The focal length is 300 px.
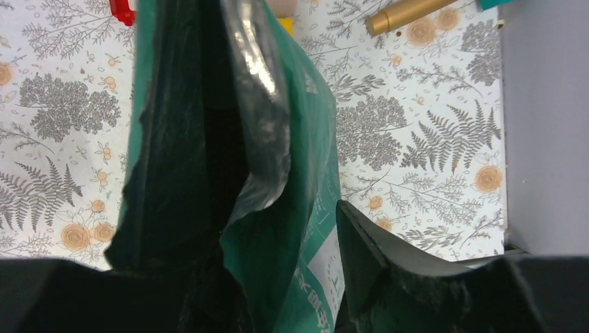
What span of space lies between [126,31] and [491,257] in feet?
2.054

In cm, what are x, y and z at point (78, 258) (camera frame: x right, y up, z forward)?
(-31.9, -12.9, 43.2)

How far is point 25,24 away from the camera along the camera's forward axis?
38.9cm

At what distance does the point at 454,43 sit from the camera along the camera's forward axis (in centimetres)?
42.1

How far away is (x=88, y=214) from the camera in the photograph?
425 millimetres

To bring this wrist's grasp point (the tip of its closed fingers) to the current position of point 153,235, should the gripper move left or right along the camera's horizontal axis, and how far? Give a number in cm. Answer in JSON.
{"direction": "left", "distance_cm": 4.1}

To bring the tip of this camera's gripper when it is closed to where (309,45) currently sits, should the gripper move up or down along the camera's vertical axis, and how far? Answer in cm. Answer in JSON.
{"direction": "up", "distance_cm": 18.9}

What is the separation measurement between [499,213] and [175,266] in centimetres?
51.6

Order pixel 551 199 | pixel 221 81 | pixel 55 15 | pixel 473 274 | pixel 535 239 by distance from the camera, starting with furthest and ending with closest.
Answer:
pixel 535 239 → pixel 551 199 → pixel 55 15 → pixel 221 81 → pixel 473 274

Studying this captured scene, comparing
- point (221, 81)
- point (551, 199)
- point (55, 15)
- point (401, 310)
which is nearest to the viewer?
point (401, 310)

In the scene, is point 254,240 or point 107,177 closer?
point 254,240

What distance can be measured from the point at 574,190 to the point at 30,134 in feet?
2.393

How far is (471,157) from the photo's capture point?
0.443 meters

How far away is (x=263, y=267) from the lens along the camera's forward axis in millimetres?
118

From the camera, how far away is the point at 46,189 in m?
0.417

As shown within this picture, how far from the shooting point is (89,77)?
15.81 inches

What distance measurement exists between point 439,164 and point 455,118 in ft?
0.231

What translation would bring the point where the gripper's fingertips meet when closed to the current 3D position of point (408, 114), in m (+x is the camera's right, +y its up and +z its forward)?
(0.161, 0.098, 0.281)

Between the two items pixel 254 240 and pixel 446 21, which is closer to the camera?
pixel 254 240

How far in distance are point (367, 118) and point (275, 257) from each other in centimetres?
34.6

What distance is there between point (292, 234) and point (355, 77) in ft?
1.148

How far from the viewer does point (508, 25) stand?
0.424m

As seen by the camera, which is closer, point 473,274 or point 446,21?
point 473,274

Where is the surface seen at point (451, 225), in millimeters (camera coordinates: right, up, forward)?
(235, -85, 455)

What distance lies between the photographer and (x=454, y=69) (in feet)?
1.396

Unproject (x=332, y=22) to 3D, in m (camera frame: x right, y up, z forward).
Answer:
(0.048, 0.202, 0.409)

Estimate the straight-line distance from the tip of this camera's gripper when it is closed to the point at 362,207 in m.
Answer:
0.313
